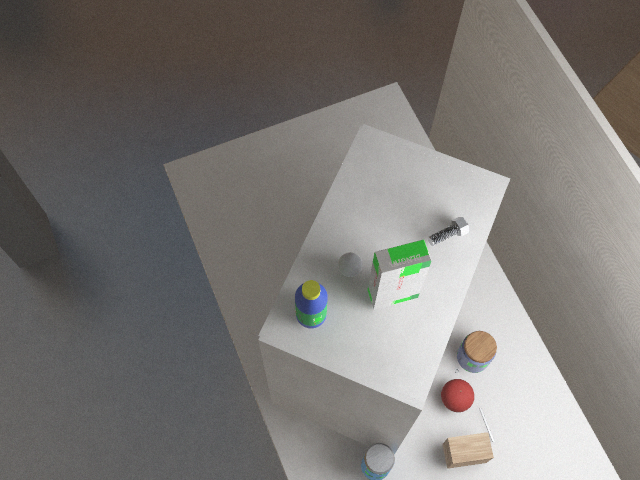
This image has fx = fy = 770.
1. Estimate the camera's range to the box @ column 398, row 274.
about 1.24 m
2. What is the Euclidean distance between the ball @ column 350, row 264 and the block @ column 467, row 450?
about 0.60 m
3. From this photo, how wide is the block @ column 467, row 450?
about 0.06 m
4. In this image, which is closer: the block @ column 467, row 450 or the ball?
the ball
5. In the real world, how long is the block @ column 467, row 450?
about 0.10 m
